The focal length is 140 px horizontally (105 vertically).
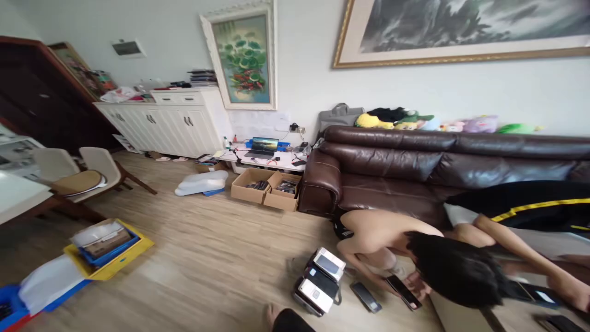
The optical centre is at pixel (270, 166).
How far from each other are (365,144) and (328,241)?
1.232 m

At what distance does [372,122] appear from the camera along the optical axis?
1.372 metres

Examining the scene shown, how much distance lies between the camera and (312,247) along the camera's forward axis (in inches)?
46.57

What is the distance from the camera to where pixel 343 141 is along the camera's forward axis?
57.18 inches

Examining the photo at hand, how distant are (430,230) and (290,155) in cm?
126.6

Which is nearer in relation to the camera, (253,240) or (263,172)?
(253,240)

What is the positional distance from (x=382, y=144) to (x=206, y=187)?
6.154ft

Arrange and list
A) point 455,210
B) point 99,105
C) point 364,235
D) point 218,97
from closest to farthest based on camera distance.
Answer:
1. point 364,235
2. point 455,210
3. point 218,97
4. point 99,105

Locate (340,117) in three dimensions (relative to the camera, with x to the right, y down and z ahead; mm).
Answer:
(705, -657, 1454)

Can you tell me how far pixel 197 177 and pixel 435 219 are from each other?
2182 millimetres

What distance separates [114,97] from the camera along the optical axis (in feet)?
5.705

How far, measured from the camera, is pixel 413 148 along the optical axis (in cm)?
133.8

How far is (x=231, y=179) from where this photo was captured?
6.925 ft

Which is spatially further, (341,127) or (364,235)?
(341,127)

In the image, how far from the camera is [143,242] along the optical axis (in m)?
1.243

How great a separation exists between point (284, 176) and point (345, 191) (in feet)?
2.095

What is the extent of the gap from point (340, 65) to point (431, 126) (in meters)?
1.087

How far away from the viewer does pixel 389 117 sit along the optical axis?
4.338 ft

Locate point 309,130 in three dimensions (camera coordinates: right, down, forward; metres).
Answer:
(0.463, -0.562, 1.712)

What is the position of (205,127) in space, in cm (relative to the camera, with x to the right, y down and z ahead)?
(-81.6, -63.6, 178.7)

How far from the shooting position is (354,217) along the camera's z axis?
3.071ft

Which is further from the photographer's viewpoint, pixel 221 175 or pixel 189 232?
pixel 221 175

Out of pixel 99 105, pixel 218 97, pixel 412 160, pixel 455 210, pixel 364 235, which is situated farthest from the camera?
pixel 99 105
